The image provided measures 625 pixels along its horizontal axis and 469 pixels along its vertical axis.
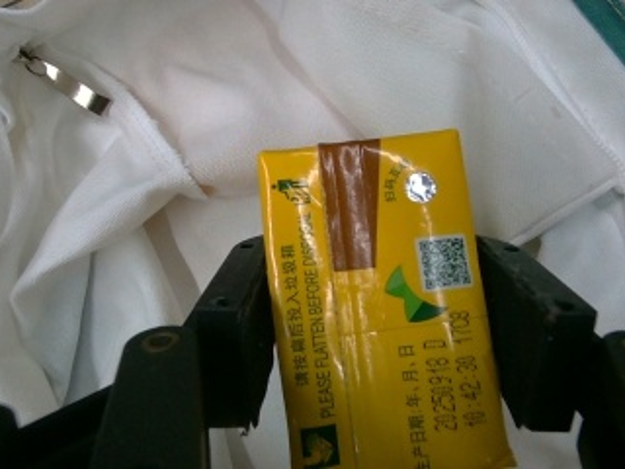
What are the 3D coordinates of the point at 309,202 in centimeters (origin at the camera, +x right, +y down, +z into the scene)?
(0.0, -0.5, 6.9)

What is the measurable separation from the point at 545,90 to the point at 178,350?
0.427ft

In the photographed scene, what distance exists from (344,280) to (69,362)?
0.16 m

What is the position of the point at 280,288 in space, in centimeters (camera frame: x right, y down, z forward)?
(-0.5, 0.8, 6.7)

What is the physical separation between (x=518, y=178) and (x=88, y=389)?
18.5 cm

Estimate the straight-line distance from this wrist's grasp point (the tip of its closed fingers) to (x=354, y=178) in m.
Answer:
0.05

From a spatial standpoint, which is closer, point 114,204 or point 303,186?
point 303,186

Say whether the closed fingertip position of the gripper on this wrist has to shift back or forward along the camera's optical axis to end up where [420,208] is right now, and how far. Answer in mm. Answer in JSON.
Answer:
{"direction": "back", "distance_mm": 43}

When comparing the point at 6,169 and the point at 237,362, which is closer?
the point at 237,362

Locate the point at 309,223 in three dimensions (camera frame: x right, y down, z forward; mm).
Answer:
(0, -2, 69)

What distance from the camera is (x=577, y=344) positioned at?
62 mm

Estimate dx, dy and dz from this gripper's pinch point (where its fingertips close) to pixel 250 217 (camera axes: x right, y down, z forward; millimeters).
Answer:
(-40, -14, 74)

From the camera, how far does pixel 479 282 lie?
0.07 m

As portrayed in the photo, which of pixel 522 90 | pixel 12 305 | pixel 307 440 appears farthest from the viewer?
pixel 12 305

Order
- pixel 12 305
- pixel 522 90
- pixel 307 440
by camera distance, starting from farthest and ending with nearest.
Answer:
pixel 12 305, pixel 522 90, pixel 307 440

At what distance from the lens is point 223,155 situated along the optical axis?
15.6 cm

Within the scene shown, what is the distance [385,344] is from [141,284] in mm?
131

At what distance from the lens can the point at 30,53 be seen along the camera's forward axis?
0.16m

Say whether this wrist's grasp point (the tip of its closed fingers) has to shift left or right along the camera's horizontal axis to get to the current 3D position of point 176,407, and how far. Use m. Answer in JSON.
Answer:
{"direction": "left", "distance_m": 0.030}

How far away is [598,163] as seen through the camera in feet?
0.40

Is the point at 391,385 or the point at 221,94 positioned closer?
the point at 391,385

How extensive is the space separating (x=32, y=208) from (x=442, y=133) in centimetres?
15.5

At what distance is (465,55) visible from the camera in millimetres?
153

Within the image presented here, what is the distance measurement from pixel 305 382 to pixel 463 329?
0.085 feet

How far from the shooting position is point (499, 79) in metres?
0.14

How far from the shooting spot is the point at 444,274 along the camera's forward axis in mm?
67

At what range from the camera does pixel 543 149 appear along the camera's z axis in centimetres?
12.7
